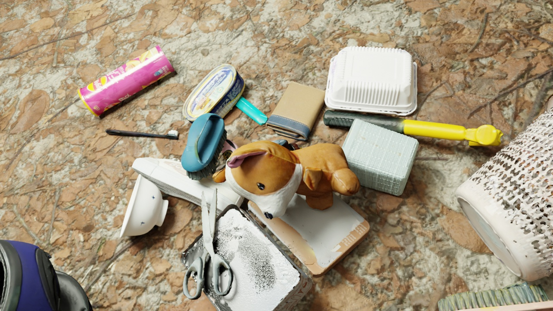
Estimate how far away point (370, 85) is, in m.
0.732
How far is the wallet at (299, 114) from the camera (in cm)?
79.2
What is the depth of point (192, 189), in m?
0.697
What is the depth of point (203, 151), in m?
0.664
